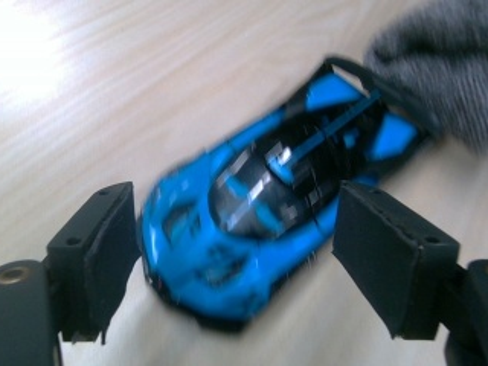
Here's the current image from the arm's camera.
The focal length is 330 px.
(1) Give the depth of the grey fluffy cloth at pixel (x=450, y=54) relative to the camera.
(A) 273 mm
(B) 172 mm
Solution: B
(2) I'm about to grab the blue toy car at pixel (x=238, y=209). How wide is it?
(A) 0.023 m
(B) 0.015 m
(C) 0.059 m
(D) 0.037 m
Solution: C
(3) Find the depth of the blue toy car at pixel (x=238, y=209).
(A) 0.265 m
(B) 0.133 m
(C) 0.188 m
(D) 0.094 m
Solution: B
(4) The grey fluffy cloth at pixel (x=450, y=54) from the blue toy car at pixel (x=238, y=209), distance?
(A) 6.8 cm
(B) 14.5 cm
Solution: B
